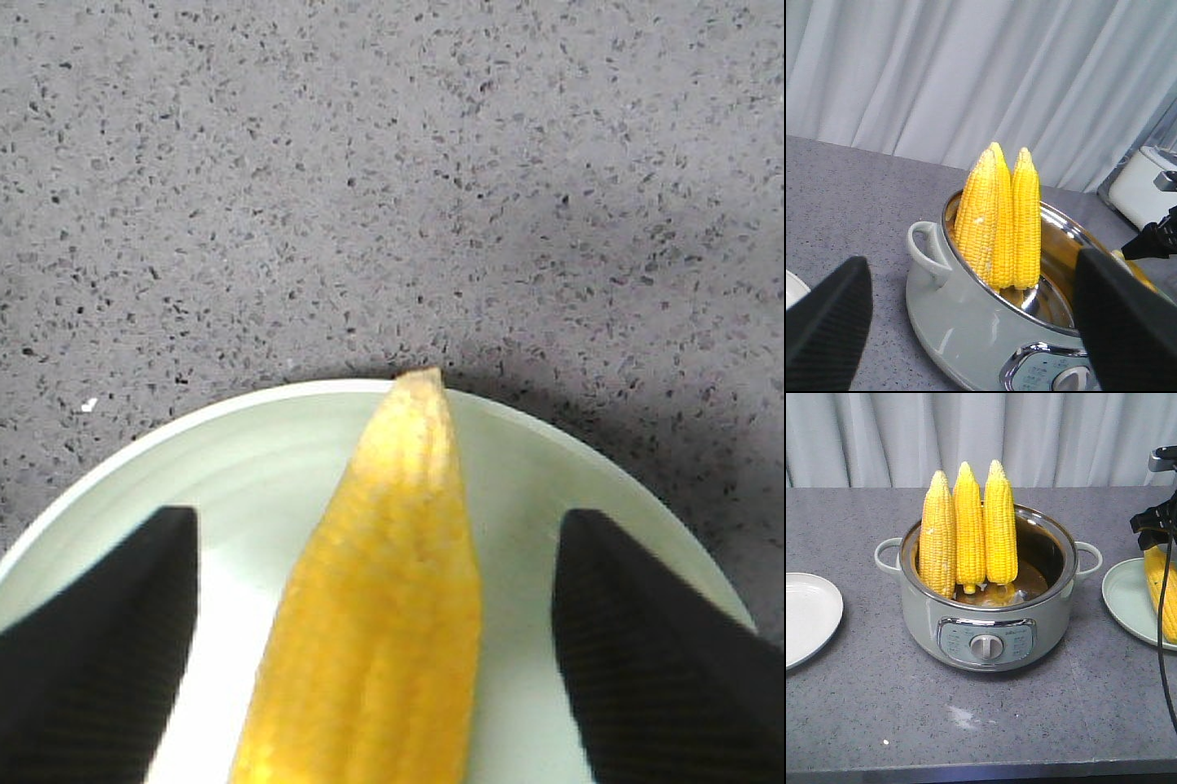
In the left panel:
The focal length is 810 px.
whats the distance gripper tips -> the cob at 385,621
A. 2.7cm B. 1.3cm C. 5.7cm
A.
